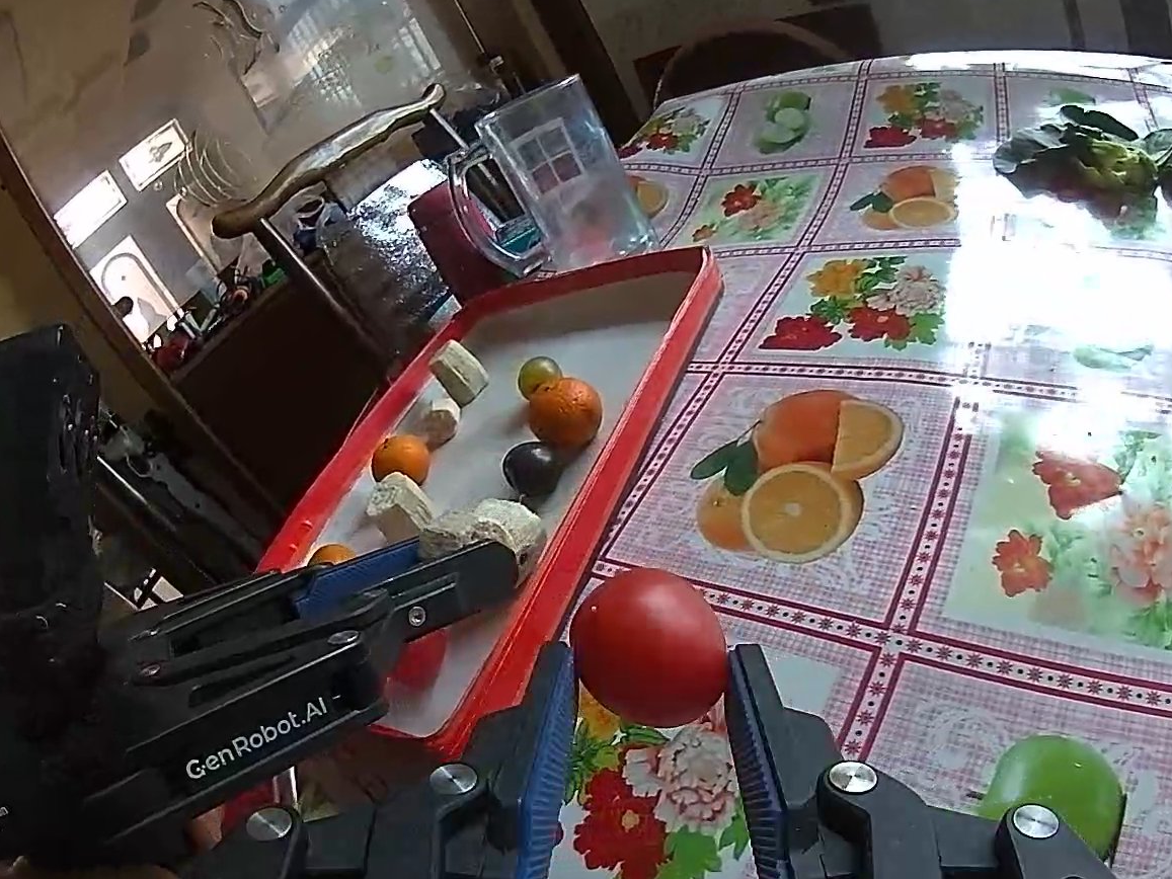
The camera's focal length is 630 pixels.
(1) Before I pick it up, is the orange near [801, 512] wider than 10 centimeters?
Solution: no
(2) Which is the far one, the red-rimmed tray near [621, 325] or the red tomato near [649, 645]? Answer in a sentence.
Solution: The red-rimmed tray is deeper.
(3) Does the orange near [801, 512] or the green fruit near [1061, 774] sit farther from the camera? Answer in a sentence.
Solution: The orange is more distant.
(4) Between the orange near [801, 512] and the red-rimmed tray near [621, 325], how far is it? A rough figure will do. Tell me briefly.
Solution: About 20 centimeters apart.
